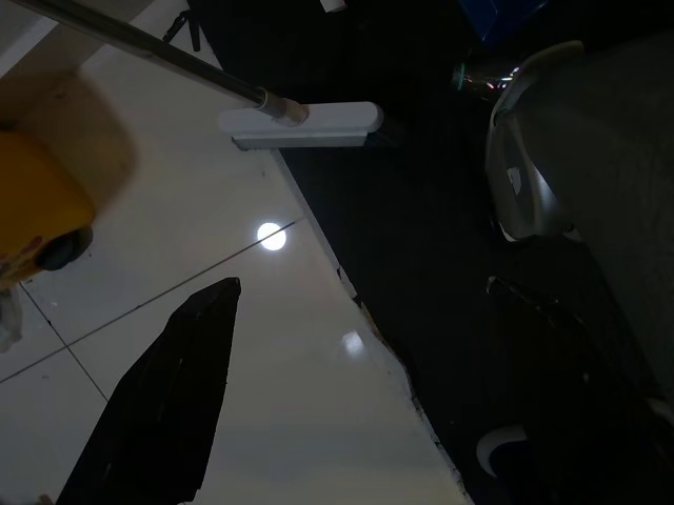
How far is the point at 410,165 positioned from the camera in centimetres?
60.5

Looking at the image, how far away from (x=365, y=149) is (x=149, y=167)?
1.136 feet

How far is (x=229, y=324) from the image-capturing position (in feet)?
0.329

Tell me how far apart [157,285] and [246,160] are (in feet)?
0.881

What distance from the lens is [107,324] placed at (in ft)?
2.493

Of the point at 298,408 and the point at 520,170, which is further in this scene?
the point at 298,408

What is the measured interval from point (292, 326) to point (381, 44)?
1.431 feet

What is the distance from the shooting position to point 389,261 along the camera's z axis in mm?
637

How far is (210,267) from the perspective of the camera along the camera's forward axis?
693mm

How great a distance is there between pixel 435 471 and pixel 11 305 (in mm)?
816

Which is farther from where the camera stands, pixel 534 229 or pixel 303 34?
pixel 303 34

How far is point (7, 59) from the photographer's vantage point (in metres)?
0.552

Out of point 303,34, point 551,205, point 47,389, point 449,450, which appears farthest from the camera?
point 47,389

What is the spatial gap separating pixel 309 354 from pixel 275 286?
0.400 feet

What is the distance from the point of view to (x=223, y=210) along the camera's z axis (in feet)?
2.189

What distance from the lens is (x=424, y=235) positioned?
619 millimetres

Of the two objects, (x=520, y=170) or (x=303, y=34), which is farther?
(x=303, y=34)

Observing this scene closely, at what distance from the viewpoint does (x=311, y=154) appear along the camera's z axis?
624 mm

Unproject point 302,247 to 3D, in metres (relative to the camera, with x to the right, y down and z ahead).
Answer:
(-0.060, -0.005, 0.657)

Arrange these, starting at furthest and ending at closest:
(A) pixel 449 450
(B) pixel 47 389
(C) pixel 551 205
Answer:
1. (B) pixel 47 389
2. (A) pixel 449 450
3. (C) pixel 551 205

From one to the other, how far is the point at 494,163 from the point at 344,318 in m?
0.426

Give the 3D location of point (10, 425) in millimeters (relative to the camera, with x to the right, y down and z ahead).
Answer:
(-668, 351, 858)

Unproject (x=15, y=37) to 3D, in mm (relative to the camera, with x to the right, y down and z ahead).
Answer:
(-410, -268, 536)
